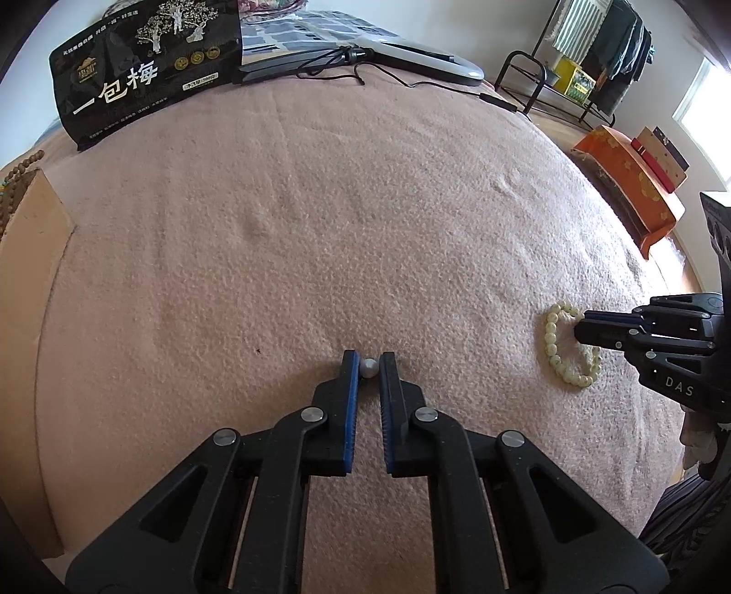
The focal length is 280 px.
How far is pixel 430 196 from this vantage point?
0.614 ft

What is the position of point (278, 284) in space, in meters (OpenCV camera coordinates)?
(-0.043, -0.002, 0.135)

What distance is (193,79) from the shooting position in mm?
212

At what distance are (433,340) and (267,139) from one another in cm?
19.1

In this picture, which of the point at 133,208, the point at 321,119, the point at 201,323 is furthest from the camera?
the point at 321,119

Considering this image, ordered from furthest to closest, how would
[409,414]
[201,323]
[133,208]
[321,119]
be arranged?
[321,119], [133,208], [201,323], [409,414]

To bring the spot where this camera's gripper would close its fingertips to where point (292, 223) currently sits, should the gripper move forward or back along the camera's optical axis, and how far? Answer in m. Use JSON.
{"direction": "forward", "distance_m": 0.025}

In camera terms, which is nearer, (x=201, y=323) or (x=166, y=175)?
(x=201, y=323)

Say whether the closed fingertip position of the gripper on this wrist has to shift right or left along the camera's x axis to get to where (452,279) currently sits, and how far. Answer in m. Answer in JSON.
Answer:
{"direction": "right", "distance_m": 0.049}

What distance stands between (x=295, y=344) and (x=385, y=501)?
8.2 cm

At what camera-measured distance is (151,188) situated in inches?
5.97

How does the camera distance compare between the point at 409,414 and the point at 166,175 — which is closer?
the point at 409,414

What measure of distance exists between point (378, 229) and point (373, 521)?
0.503 ft

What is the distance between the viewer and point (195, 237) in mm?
139

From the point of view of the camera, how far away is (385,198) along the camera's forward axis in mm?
178

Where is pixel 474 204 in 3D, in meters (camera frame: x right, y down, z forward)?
(0.080, -0.062, 0.194)

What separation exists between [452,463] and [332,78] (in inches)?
14.86

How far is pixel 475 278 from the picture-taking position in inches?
6.28

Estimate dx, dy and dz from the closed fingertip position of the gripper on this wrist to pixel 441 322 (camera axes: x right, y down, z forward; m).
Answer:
(0.039, -0.017, 0.011)

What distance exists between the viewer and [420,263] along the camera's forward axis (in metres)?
0.157

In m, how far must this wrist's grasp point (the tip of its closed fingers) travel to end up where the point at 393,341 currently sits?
0.016

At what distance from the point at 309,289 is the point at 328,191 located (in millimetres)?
72

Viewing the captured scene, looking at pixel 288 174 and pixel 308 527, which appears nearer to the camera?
pixel 308 527

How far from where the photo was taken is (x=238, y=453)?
2.46 inches

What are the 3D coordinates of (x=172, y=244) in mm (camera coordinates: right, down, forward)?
(-112, -25, 134)

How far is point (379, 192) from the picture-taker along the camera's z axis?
0.589 feet

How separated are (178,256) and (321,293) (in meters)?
0.085
